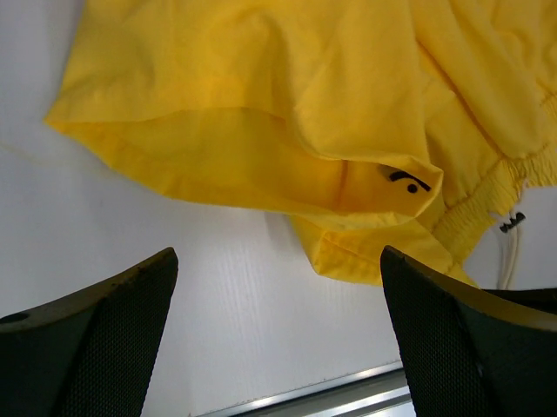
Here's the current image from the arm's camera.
How far back from point (x=211, y=69) is point (x=268, y=380) along the optical axis?
A) 6.3 centimeters
B) 13.0 centimeters
C) 3.0 centimeters
D) 1.5 centimeters
A
How far back from point (x=452, y=387) is point (x=515, y=185) along the optical axis?
A) 48.6 centimeters
B) 23.4 centimeters
B
How far back from point (x=16, y=143) is point (x=533, y=49) along the optical axis?
A) 6.7 centimeters
B) 13.3 centimeters
C) 3.3 centimeters
A
Checking: how far is point (x=379, y=292) from my camera right now?
A) 32.3 centimeters
B) 7.3 centimeters
C) 15.3 centimeters
D) 68.1 centimeters
A
how far away is point (x=16, y=143) from point (x=268, y=380)
A) 53.8 centimeters
B) 14.3 centimeters
C) 7.4 centimeters
D) 27.8 centimeters
D
Based on this photo, what's the distance between point (x=515, y=185) and point (x=211, y=69)?
A) 29.5 centimeters
B) 60.7 centimeters
C) 14.4 centimeters
D) 124.6 centimeters
A
how far point (x=452, y=387) from point (x=379, y=292)
A) 40.6 centimeters
B) 24.5 centimeters
B
